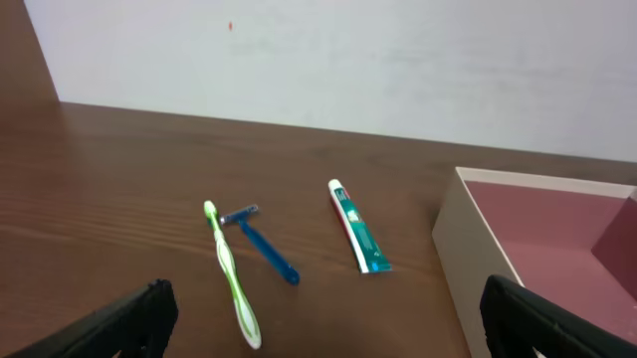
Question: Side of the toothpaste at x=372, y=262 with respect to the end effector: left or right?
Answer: I'm going with right.

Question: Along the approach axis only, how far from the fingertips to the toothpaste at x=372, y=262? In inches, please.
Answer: The toothpaste at x=372, y=262: 7.2 in.

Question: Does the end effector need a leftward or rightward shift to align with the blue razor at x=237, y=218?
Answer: left

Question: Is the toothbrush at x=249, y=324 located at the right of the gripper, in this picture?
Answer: No.

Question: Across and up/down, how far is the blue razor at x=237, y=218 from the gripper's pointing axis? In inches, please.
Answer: It's 3.8 in left and 5.1 in down.

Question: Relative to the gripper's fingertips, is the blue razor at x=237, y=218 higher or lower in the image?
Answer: In the image, the blue razor at x=237, y=218 appears higher than the gripper's fingertips.

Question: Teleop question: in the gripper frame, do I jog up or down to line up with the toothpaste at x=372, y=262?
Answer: Go down.

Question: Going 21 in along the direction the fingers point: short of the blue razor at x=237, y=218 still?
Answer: No.

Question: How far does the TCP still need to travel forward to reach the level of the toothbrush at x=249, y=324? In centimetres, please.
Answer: 10.5 cm or so.

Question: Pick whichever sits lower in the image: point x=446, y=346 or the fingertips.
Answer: In the image, point x=446, y=346 appears lower than the fingertips.

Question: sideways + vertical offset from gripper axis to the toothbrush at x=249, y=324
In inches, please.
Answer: It's 2.2 in left and 5.5 in down.

